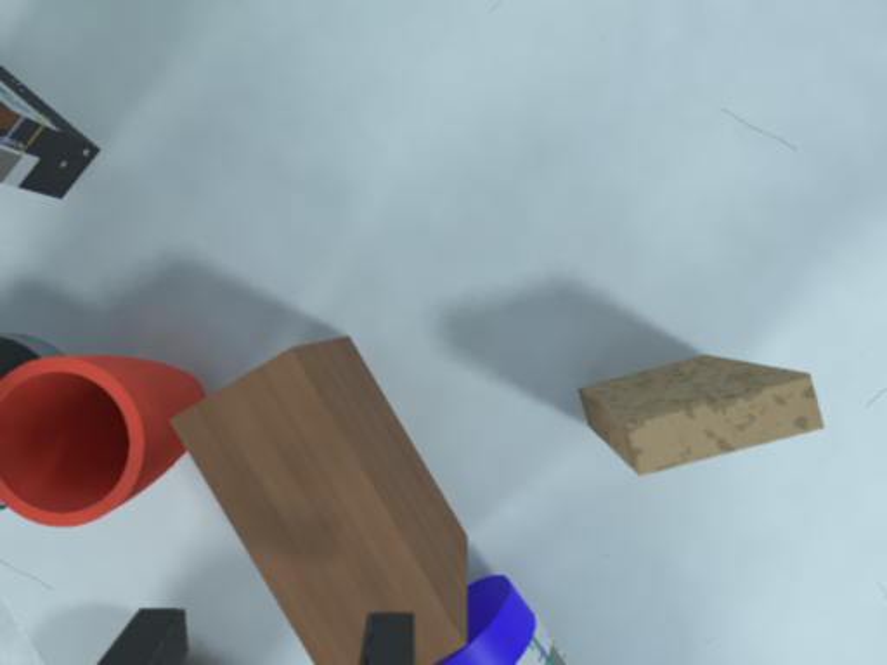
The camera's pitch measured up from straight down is 3°.
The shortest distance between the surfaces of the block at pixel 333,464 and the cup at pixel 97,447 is 1.5 cm.
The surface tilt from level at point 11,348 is 90°.
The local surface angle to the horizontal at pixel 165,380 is 83°.
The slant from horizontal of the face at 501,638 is 40°.
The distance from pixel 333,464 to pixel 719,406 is 10.2 cm.
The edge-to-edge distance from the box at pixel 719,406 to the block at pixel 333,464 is 6.1 cm.
